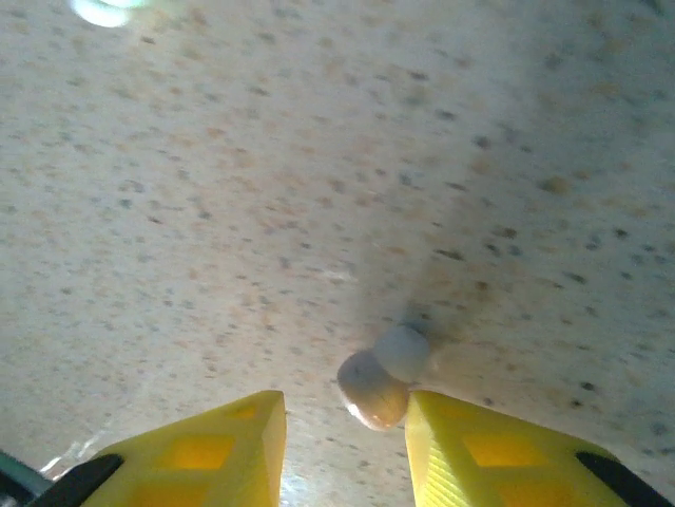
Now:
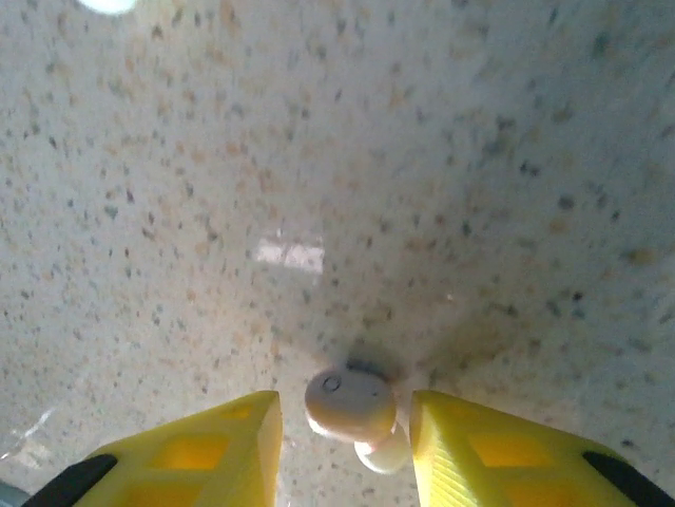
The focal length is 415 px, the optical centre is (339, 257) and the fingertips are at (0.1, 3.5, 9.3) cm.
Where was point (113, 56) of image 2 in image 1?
[117, 65]
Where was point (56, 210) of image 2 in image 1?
[84, 208]
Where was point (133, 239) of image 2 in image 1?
[144, 226]
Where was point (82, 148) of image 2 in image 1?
[99, 148]
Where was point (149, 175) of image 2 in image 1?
[151, 165]
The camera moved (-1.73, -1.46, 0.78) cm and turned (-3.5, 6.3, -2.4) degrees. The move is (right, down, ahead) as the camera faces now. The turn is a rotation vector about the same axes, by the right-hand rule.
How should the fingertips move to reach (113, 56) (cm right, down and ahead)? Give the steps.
In image 1: (117, 65)
Lens distortion: small
With the camera's turn undone = (117, 65) rotated by (3.5, -6.3, 2.4) degrees = (55, 7)
Shift in x = 55 − 113 = -58 px
Pixels from centre = 55 − 339 = -284 px
Depth = (focal length × move right − pixels from centre × move ahead) ÷ shift = (415 × (-1.73) − (-284) × 0.78) ÷ (-58) = (-717.95 − (-221.52)) ÷ (-58) = -496.43 ÷ (-58) = 8.6 cm
Right of the camera = (x − centre x) × depth ÷ focal length = (113 − 339) × 8.6 ÷ 415 = -4.7 cm
Down from the camera = (y − centre y) × depth ÷ focal length = (56 − 257) × 8.6 ÷ 415 = -4.2 cm
Offset = (right, down, depth) − fingertips = (-4.7, -4.2, 8.6) − (0.1, 3.5, 9.3) = (-4.8, -7.7, -0.7) cm
Would closing now pinch that exact spot? no
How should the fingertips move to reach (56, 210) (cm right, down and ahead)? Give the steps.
In image 1: (84, 208)
Lens distortion: small
With the camera's turn undone = (84, 208) rotated by (3.5, -6.3, 2.4) degrees = (16, 164)
Shift in y = 164 − 210 = -46 px
Pixels from centre = 164 − 257 = -93 px
Depth = (focal length × move down − pixels from centre × move ahead) ÷ shift = (415 × (-1.46) − (-93) × 0.78) ÷ (-46) = (-605.9 − (-72.54)) ÷ (-46) = -533.36 ÷ (-46) = 11.6 cm
Right of the camera = (x − centre x) × depth ÷ focal length = (56 − 339) × 11.6 ÷ 415 = -7.9 cm
Down from the camera = (y − centre y) × depth ÷ focal length = (210 − 257) × 11.6 ÷ 415 = -1.3 cm
Offset = (right, down, depth) − fingertips = (-7.9, -1.3, 11.6) − (0.1, 3.5, 9.3) = (-8.0, -4.8, 2.3) cm
Would closing now pinch that exact spot? no
